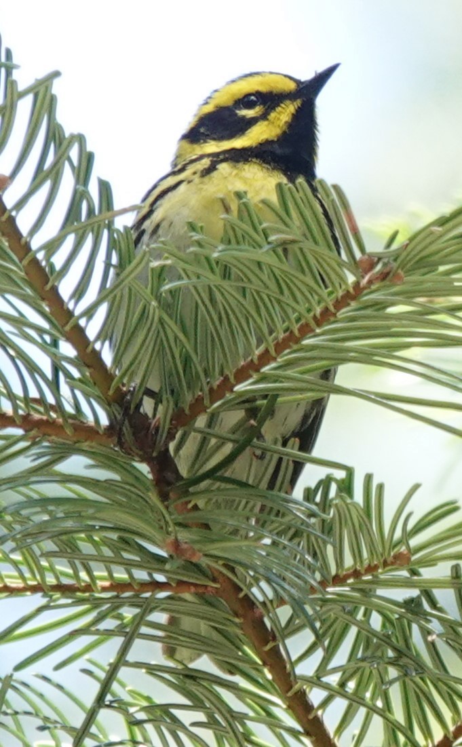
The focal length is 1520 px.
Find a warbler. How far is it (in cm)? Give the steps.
Pixel: (199, 190)
Edge pixels: (190, 661), (248, 74)
Apparent size = √((248 − 190)² + (661 − 74)²) = 590 px
Real size ≈ 11.0 cm
Distance = focal length × real size / apparent size = 1520 × 11.0 / 590 = 28.3 cm
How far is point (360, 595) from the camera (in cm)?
18.7
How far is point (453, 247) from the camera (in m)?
0.166
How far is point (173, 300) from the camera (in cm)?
18.0
